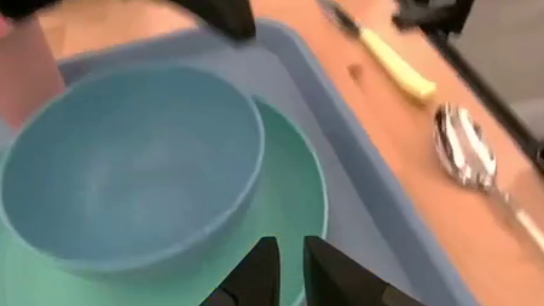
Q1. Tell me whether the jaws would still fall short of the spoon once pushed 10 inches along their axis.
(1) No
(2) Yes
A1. 1

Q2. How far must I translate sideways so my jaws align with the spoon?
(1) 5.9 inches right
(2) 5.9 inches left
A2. 1

